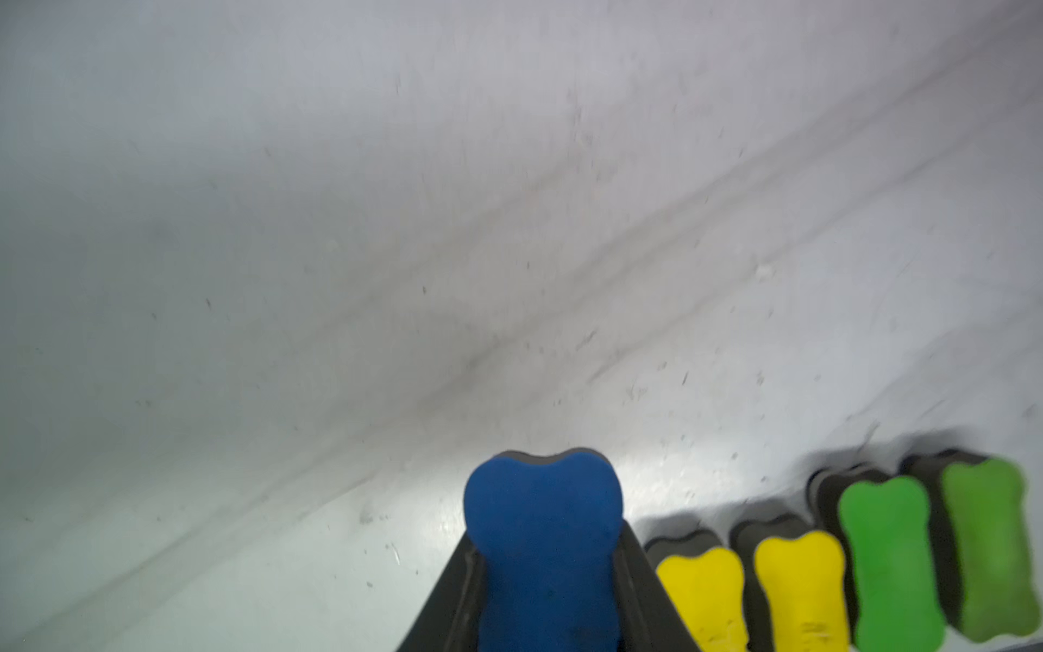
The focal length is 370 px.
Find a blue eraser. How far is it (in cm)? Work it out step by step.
Position in the image: (541, 506)
Opposite edges: (479, 551), (612, 551)
Span in the image = 612 - 479 = 133 px
Real span: about 2.9 cm
Depth = focal length * real span / span in the image = 370 * 2.9 / 133 = 8.1 cm
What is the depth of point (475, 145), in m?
0.172
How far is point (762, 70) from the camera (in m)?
0.177
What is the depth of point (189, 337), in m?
0.165
